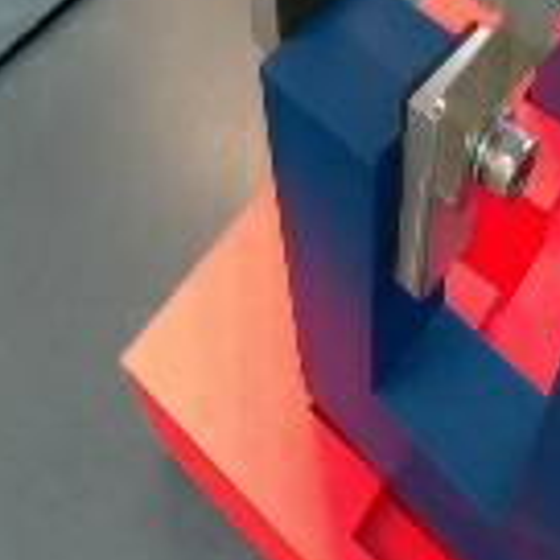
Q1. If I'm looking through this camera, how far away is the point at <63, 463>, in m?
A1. 0.276 m or so.

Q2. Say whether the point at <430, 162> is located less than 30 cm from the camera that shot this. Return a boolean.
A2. true

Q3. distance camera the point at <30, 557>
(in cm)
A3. I'd estimate 25.9 cm.

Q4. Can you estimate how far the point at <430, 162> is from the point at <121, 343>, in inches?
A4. Around 8.3 in.

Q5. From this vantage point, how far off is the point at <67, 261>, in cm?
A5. The point at <67, 261> sits about 32.6 cm away.

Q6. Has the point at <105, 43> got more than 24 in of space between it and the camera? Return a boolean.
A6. false

